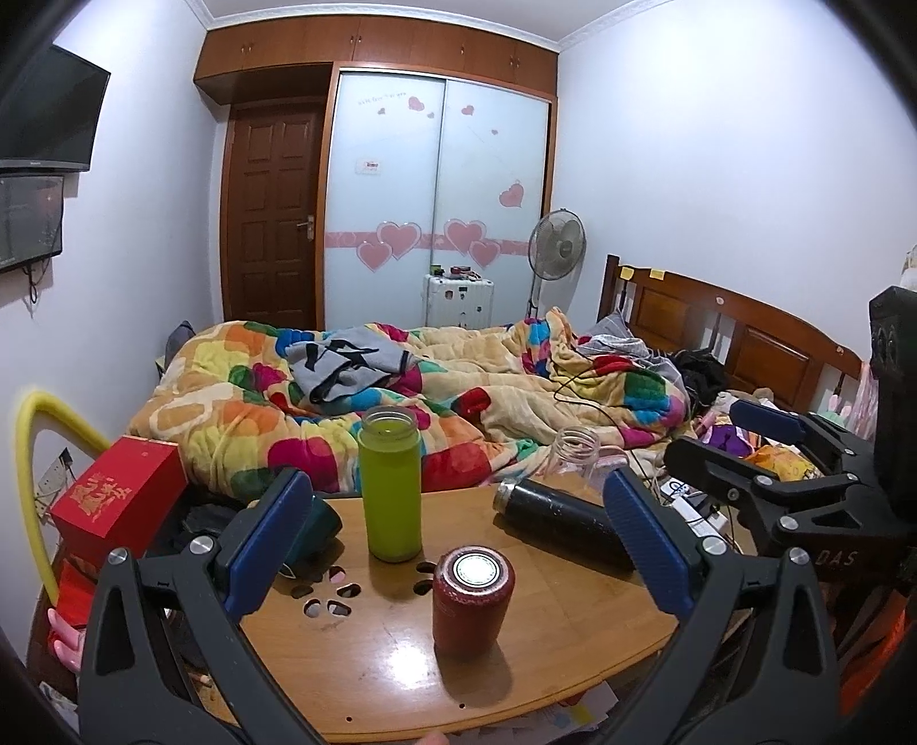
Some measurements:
Q: Reading the picture like a line of English text, which of the black flask or the dark teal cup at column 316, row 527 would you reach last?
A: the black flask
Q: After turning this image 90 degrees to the right, is the dark teal cup at column 316, row 527 in the bottom or top half?
A: top
Q: If the rule is 'grab the red cup at column 471, row 608 unless it is farther from the camera than the dark teal cup at column 316, row 527', should the red cup at column 471, row 608 be grabbed?
A: yes
Q: In a camera coordinate system whose z axis points into the scene, would the black flask sit at a lower z than the red cup at column 471, row 608?
A: no
Q: To line the black flask up horizontally with the lime green bottle at column 390, row 485 in the image, which way should it slide, left or right?
A: left
